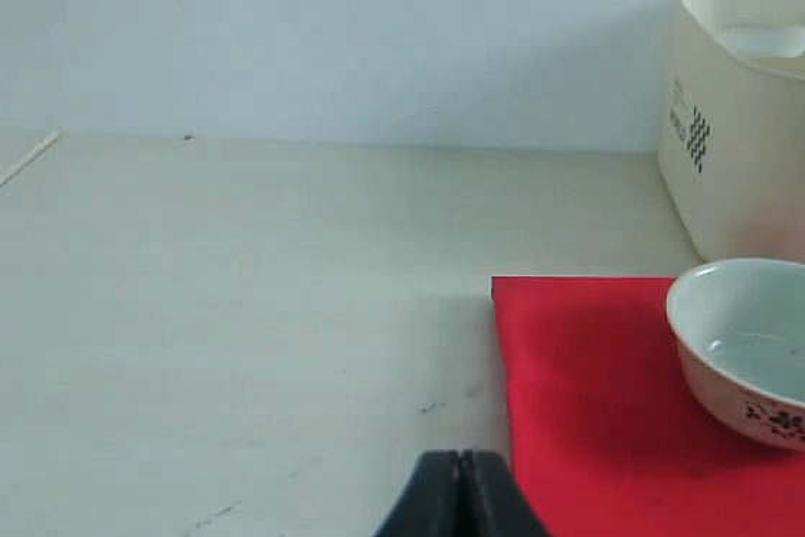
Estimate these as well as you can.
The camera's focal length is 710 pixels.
Left or right of the claw is the bowl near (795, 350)?
[A] left
[B] right
B
How much reach is still needed along the approach axis to get level with the bowl?
[A] 6.9 inches
[B] 4.6 inches
[C] 15.6 inches
[D] 10.4 inches
D
